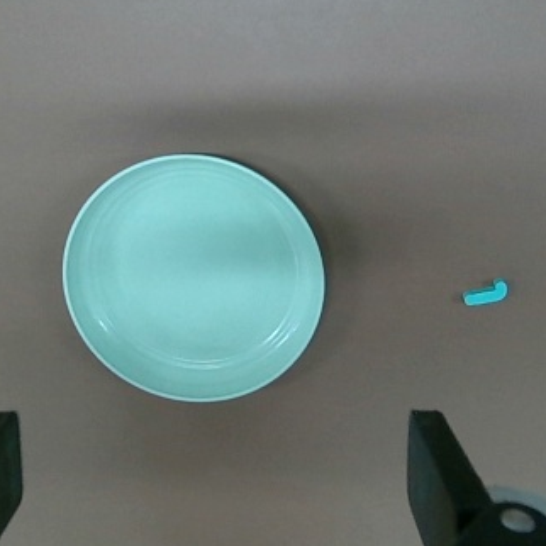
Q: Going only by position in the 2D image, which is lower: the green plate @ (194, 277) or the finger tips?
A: the finger tips
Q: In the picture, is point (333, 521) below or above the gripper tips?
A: below
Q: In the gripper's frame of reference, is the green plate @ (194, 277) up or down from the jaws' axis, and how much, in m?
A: 0.047 down
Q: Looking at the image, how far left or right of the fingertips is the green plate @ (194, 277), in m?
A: 0.040 to the left
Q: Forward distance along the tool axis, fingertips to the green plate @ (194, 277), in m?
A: 0.349
